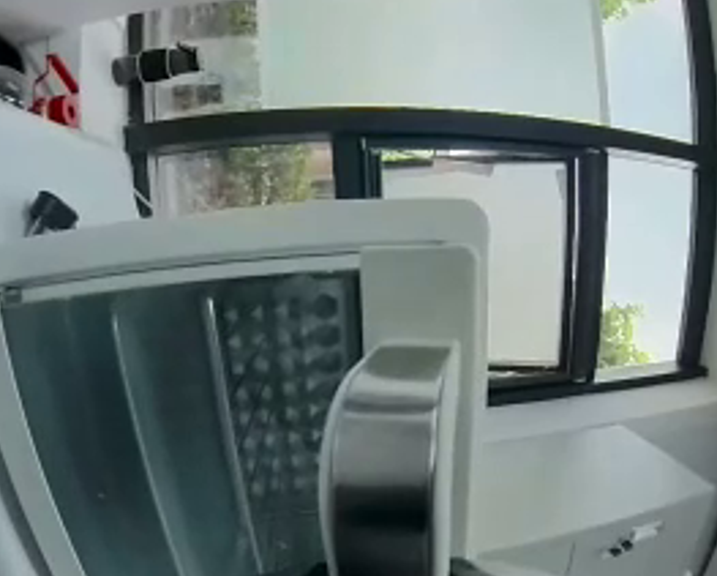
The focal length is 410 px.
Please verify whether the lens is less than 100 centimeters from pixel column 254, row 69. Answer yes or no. No.
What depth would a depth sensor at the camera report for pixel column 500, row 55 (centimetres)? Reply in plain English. The distance between the lens and pixel column 500, row 55 is 137 centimeters.
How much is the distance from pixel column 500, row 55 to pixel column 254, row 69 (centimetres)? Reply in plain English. Measured in 3D, the distance from pixel column 500, row 55 to pixel column 254, row 69 is 84 centimeters.
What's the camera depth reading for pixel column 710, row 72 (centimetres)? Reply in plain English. Looking through the camera, pixel column 710, row 72 is about 143 centimeters away.
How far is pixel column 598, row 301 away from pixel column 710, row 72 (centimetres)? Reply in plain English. Going straight from pixel column 598, row 301 to pixel column 710, row 72 covers 123 centimeters.
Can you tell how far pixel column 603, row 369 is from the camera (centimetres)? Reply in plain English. Relative to the camera, pixel column 603, row 369 sits at a depth of 155 centimeters.
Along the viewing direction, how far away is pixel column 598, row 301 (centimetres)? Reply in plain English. From the viewpoint of this photo, pixel column 598, row 301 is 143 centimeters away.
